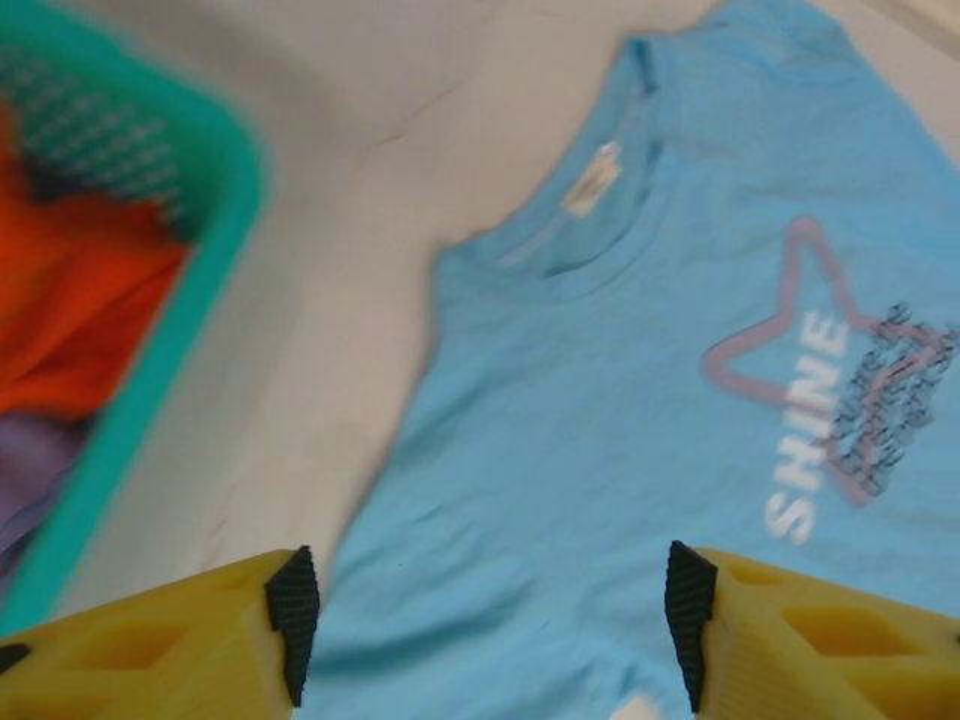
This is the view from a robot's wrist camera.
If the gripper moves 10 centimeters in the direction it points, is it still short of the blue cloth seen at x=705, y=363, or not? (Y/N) Y
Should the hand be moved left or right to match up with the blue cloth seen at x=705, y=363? right
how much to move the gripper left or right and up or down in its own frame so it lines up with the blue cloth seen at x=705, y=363 right: 13.0 centimeters; down: 8.1 centimeters
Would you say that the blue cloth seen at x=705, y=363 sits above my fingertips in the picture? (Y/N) Y
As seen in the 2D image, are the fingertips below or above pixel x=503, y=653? above
